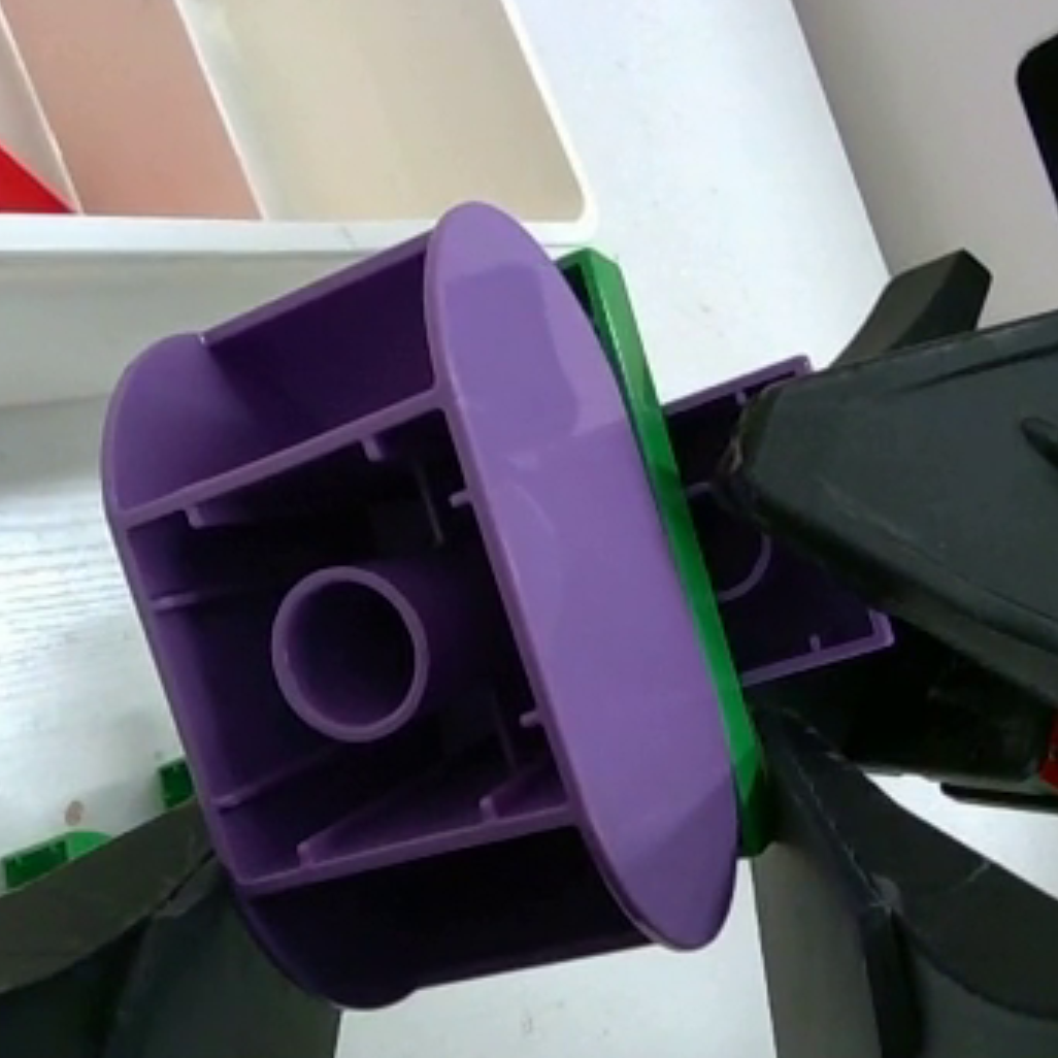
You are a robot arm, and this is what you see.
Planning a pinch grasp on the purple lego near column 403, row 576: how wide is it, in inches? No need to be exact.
Somewhere near 2 in.
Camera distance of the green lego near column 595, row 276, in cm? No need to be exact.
About 12 cm.
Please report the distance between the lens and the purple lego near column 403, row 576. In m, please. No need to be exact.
That's 0.10 m.
